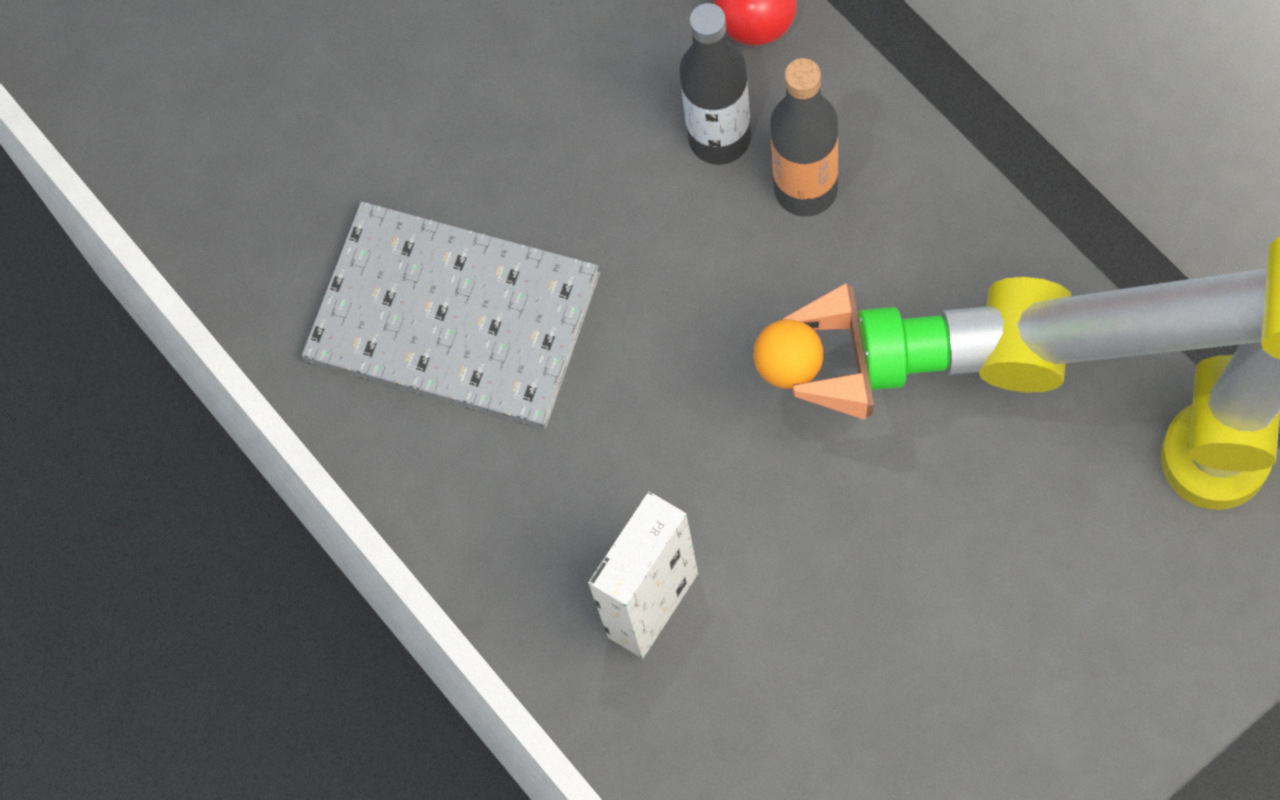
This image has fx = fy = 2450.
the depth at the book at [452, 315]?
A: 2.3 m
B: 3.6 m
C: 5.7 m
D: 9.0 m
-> A
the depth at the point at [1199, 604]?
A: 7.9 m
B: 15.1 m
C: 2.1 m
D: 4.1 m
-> C
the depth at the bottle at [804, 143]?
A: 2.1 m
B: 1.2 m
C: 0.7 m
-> A
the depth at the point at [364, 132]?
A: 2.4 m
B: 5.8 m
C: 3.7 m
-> A
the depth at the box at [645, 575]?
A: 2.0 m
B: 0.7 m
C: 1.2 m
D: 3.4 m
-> A
